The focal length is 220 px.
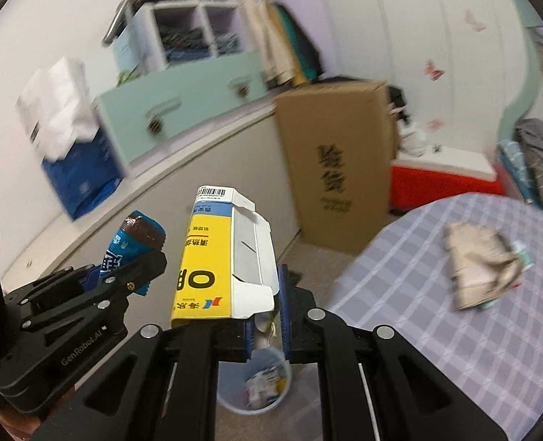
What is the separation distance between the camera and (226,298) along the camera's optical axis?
0.086 metres

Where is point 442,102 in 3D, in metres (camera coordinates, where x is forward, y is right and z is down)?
(0.940, 1.063, -0.715)

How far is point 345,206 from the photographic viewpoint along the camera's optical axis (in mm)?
1009

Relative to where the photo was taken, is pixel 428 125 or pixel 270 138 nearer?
pixel 270 138

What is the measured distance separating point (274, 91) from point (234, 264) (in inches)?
45.40

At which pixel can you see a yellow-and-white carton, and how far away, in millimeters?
[222,259], 101 millimeters

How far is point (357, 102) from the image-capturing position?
67.5 cm

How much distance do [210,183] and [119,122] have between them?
0.368 metres

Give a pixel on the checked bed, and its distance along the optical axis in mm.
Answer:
(429, 336), 162 mm

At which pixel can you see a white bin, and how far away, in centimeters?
(256,387), 66.8 centimeters

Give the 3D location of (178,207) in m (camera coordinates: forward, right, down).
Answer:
(0.636, -0.281, -0.037)

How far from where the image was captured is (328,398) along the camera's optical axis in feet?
0.148

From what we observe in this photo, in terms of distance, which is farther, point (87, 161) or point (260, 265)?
point (87, 161)

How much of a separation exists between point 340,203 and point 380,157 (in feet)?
1.010

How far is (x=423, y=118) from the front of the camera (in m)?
1.077

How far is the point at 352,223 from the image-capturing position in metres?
1.047

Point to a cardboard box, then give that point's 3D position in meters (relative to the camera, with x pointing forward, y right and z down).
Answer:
(335,160), at (0.887, 0.268, -0.248)

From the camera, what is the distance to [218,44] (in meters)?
0.741

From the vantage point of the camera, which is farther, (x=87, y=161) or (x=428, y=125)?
(x=428, y=125)

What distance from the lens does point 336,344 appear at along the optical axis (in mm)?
64

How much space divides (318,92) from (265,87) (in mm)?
343
